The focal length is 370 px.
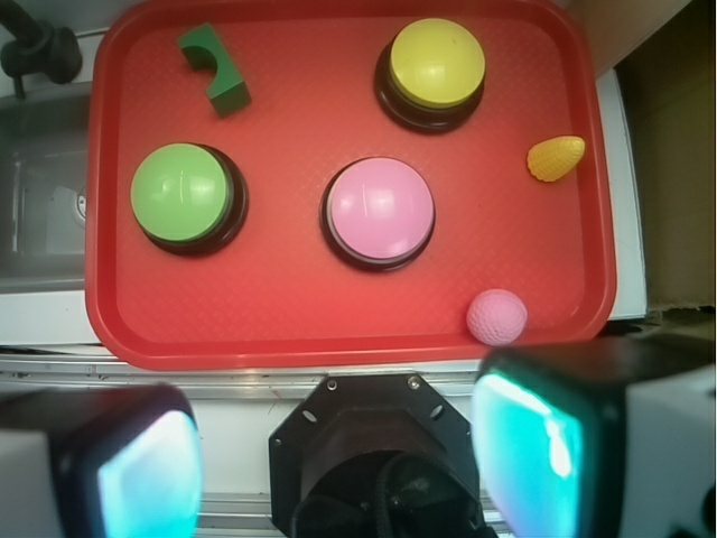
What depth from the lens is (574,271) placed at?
0.985ft

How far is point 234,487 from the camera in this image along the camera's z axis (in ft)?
0.92

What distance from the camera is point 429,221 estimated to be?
0.27 meters

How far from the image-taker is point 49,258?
29.0 centimetres

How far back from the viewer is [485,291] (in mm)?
286

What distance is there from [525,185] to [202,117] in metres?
0.27

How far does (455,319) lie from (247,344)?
16.5cm

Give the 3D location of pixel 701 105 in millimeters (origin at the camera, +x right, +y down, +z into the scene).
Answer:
(277, -129, 245)

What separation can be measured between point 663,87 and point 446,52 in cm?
19.4

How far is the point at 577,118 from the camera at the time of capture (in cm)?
30.6

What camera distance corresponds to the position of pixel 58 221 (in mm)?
293

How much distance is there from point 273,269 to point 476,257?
16.3 cm

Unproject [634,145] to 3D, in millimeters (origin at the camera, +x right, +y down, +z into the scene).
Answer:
(266, -117, 311)

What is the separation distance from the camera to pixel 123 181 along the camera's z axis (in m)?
0.29

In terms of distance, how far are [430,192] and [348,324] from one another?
118 mm

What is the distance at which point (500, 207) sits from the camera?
0.989 feet

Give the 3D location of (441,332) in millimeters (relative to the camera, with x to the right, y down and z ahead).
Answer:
(81, 46, 293)

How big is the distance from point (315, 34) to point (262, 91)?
2.68 inches
